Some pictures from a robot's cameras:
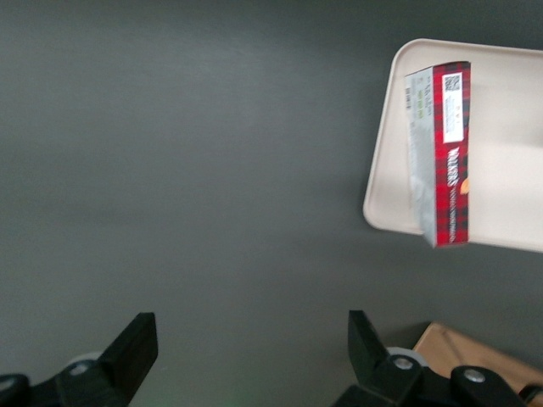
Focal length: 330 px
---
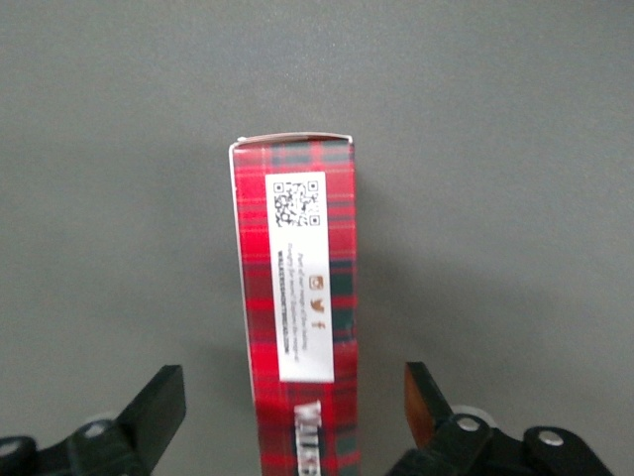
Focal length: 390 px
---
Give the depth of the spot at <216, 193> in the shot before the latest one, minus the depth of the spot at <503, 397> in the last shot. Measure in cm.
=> 29.2
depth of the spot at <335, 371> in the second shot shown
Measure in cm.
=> 14.5
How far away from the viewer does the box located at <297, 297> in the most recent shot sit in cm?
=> 14.0
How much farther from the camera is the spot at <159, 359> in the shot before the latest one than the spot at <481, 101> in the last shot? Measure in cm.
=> 42.4
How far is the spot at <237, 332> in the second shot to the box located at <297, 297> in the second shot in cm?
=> 10.9
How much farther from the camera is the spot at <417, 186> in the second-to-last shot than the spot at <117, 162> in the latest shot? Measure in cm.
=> 24.8
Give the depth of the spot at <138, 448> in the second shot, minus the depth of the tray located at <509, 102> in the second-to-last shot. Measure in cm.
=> -32.8
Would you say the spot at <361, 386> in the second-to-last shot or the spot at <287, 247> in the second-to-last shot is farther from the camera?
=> spot at <287, 247> in the second-to-last shot
